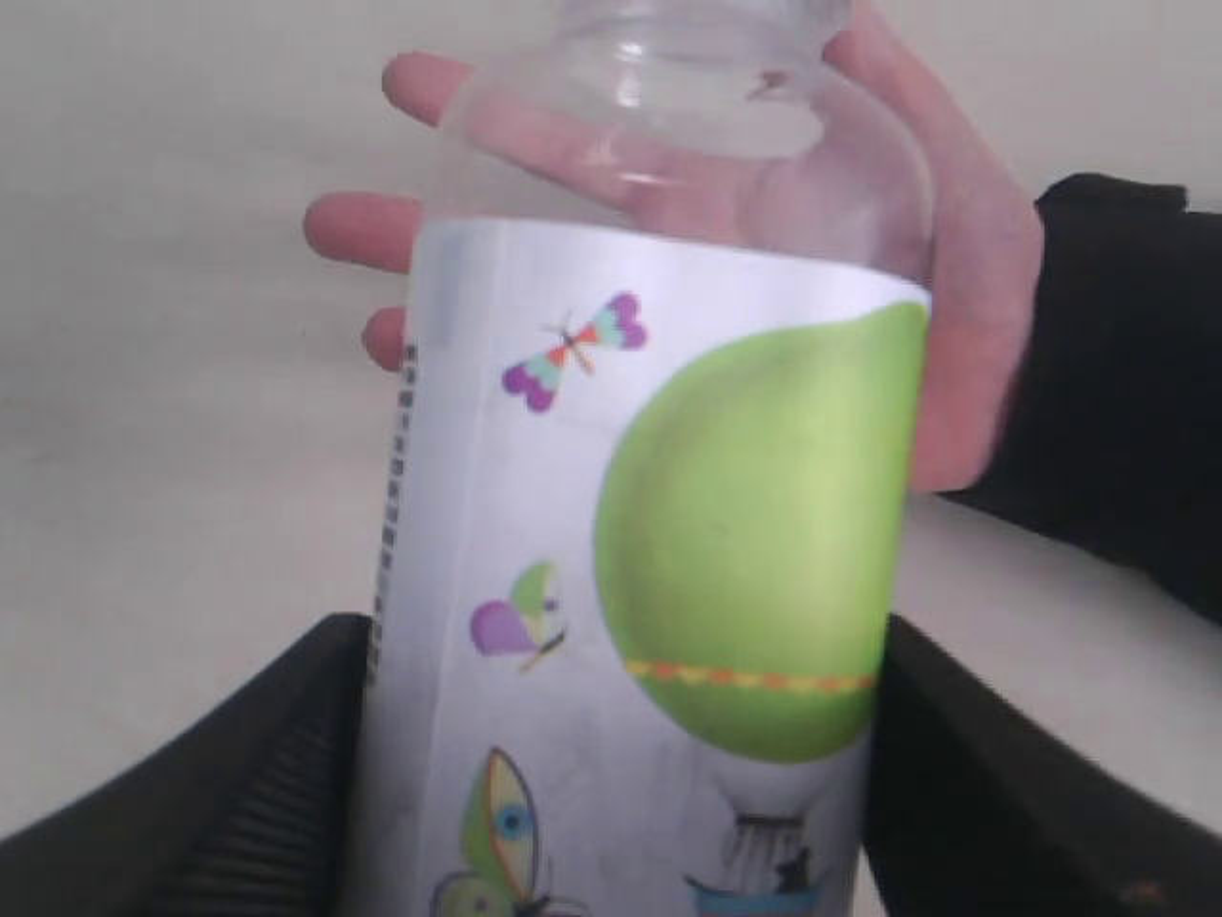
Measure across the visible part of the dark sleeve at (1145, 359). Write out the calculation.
Real span ≈ 8.0 cm
Opposite edges: (1087, 550), (1191, 212)
Apparent span = √((1191 - 1087)² + (550 - 212)²) = 354 px
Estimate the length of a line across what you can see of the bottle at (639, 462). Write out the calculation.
Real span ≈ 5.2 cm
Opposite edges: (395, 436), (904, 492)
Apparent span = √((904 - 395)² + (492 - 436)²) = 512 px
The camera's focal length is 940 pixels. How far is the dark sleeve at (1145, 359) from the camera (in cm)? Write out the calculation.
Distance from the camera = focal length × real span / apparent span = 940 × 8.0 / 354 = 21.2 cm
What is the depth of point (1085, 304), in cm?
20.1
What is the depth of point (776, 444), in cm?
8.6
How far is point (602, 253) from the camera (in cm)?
8.5
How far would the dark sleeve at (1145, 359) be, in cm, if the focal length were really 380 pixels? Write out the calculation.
Distance from the camera = focal length × real span / apparent span = 380 × 8.0 / 354 = 8.6 cm
